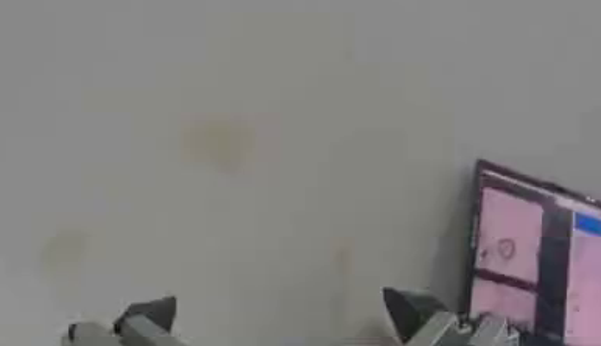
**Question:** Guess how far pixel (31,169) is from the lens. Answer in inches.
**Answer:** 22.8 in

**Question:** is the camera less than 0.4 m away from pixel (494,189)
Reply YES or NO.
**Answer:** NO

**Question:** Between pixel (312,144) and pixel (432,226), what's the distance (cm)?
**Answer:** 22.2 cm

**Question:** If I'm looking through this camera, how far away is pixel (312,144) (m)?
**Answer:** 0.683 m

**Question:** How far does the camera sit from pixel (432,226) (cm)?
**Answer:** 75.4 cm

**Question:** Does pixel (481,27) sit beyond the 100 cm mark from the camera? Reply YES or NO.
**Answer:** NO

